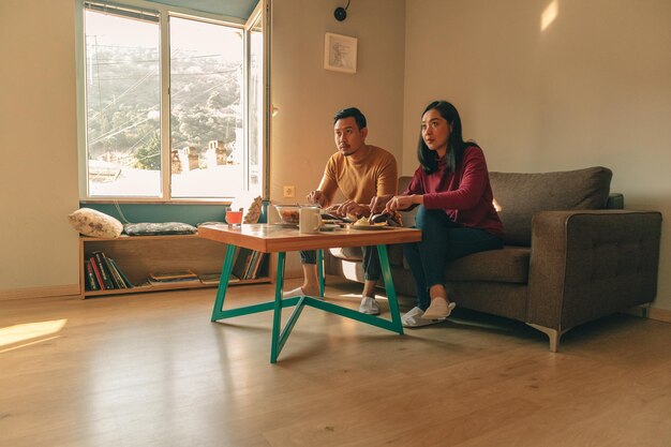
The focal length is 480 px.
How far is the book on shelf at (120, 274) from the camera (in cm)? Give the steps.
Opposite edges: (105, 257), (128, 288)
Physical span ≈ 22.9 cm
Apparent span = sqrt((128 - 105)^2 + (288 - 257)^2) = 39 px
Depth = focal length * physical span / apparent span = 480 * 22.9 / 39 = 281.8 cm
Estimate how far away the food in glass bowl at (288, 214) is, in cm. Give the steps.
Opposite edges: (275, 208), (299, 208)
Physical span ≈ 10.3 cm
Apparent span = 299 - 275 = 24 px
Depth = focal length * physical span / apparent span = 480 * 10.3 / 24 = 206.0 cm
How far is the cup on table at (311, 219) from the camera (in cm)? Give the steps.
Opposite edges: (310, 206), (310, 233)
Physical span ≈ 9.8 cm
Apparent span = 233 - 206 = 27 px
Depth = focal length * physical span / apparent span = 480 * 9.8 / 27 = 174.2 cm
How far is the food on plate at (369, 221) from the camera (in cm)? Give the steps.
Opposite edges: (353, 224), (387, 223)
Physical span ≈ 13.9 cm
Apparent span = sqrt((387 - 353)^2 + (224 - 223)^2) = 34 px
Depth = focal length * physical span / apparent span = 480 * 13.9 / 34 = 196.2 cm
